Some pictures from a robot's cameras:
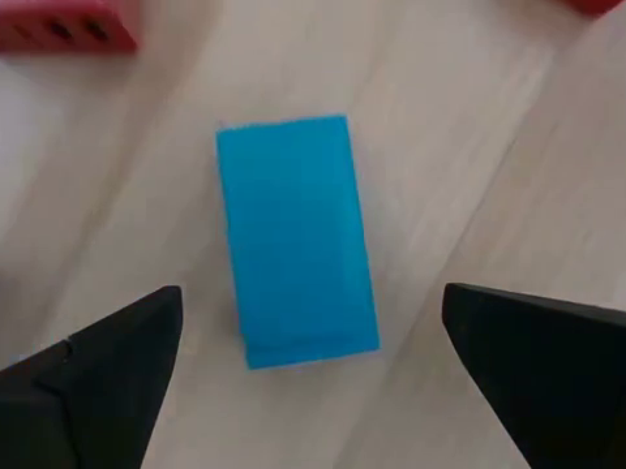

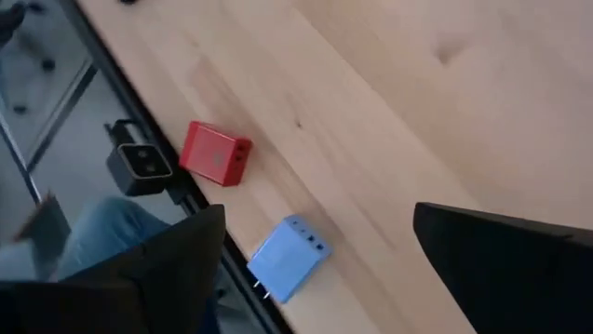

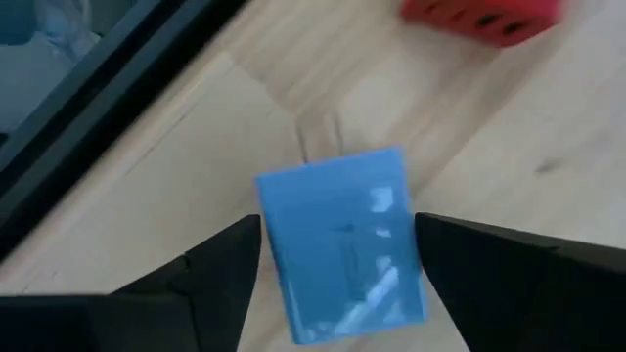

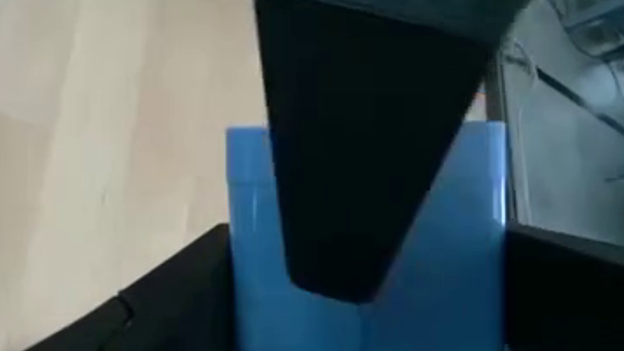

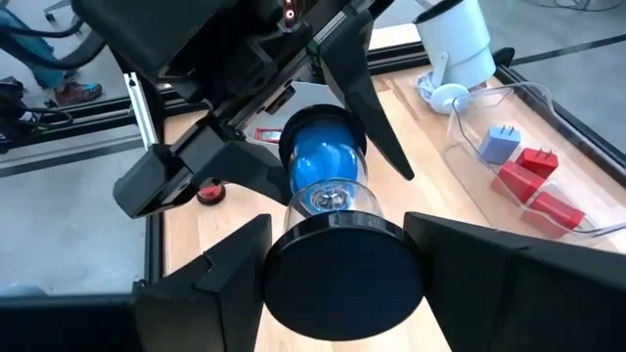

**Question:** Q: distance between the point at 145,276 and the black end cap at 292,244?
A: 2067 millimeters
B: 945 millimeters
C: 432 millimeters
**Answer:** C

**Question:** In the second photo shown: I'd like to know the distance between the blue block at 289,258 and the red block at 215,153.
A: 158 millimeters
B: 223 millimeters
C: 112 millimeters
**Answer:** C

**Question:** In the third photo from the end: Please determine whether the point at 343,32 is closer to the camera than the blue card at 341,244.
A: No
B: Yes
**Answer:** A

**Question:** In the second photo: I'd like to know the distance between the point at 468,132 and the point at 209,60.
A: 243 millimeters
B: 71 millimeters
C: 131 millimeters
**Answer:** A

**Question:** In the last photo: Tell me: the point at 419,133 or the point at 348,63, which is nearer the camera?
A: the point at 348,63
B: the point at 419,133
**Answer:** A

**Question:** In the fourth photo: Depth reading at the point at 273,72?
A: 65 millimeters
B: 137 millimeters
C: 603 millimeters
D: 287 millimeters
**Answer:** A

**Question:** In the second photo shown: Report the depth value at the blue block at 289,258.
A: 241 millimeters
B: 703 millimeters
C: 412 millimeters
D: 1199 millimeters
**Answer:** A

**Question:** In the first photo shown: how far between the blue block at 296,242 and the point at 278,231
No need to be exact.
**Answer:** 6 millimeters

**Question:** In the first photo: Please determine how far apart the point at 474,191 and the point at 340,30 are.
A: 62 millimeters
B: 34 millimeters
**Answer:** A

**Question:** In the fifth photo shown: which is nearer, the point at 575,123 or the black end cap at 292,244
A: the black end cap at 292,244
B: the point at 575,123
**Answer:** A

